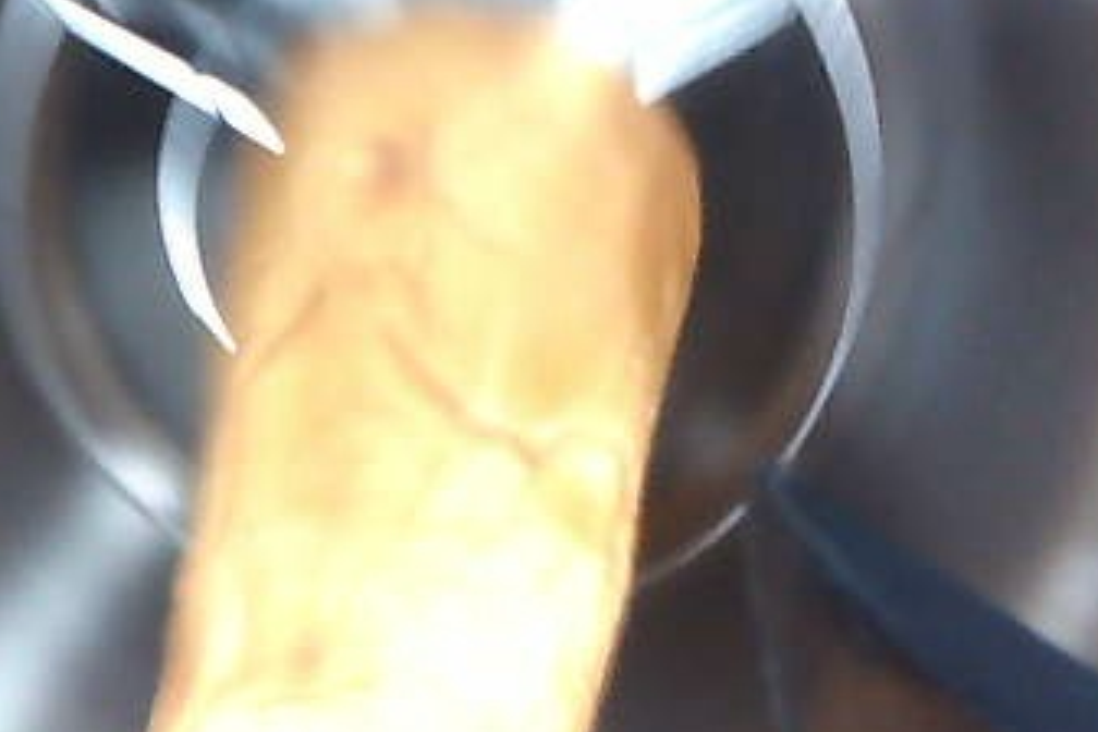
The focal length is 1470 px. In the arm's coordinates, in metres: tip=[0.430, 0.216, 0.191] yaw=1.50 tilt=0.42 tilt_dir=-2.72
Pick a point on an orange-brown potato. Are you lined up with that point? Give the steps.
Orange-brown potato: at (426, 475)
Where the gripper would land: (387, 476)
Gap right in the picture ≈ 0.004 m
Gap up in the picture ≈ 0.000 m
Picture right, in the arm's axes = (cos(yaw), sin(yaw)) = (cos(1.50), sin(1.50)) = (0.071, 0.997)
Picture up, in the arm's axes = (-sin(yaw), cos(yaw)) = (-0.997, 0.071)
Move = gap right × picture right + gap up × picture up = 0.004 × (0.071, 0.997) + 0.000 × (-0.997, 0.071) = (0.000, 0.004) m
Target = tip + move = (0.430, 0.216) + (0.000, 0.004) = (0.430, 0.220) m
Length of the move = √(0.000² + 0.004²) = 0.004 m
Lined up (within 0.02 m)? 0.004 < 0.02, so yes
